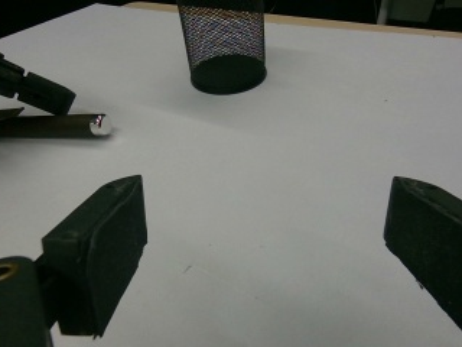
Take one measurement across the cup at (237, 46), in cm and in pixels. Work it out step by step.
Physical size ≈ 7.6 cm
Edge pixels: (187, 48), (265, 45)
Size in the image = √((265 - 187)² + (48 - 45)²) = 78 px
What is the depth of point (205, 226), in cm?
19.9
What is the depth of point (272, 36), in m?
0.420
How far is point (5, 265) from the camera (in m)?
0.062
